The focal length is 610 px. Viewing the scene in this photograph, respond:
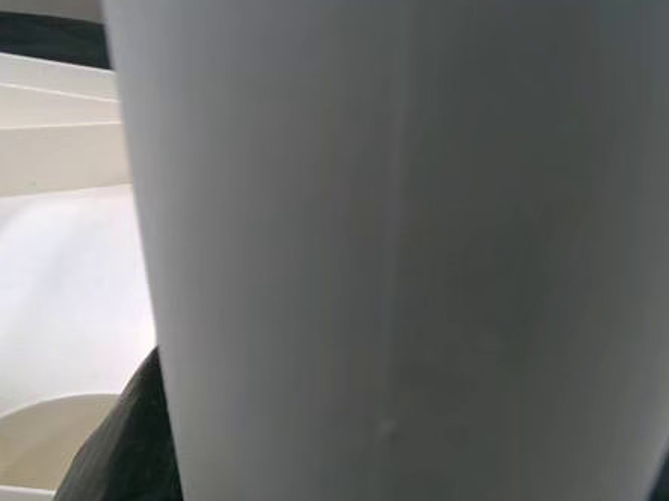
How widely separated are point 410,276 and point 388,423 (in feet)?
0.048

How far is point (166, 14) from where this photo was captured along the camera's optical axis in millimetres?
48

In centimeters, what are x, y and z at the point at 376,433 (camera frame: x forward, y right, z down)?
(5.5, 0.4, 1.7)

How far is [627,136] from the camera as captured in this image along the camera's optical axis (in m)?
0.046

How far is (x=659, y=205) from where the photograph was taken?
0.050m

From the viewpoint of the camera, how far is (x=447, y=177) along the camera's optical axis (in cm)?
4.6

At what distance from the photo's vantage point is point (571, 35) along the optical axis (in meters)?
0.043

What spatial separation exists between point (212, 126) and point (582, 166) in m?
0.029

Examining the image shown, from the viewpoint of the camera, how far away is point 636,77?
0.147 feet

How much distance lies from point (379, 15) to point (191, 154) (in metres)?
0.019

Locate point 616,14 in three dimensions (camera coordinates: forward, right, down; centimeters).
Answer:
(4.3, 1.9, -1.6)

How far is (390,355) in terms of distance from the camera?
52mm

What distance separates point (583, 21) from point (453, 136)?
1.1 centimetres

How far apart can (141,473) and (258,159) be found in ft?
0.110

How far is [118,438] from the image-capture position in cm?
6.2

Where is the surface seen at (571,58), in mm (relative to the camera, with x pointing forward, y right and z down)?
(44, 17, -13)

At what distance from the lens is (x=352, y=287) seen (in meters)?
0.050
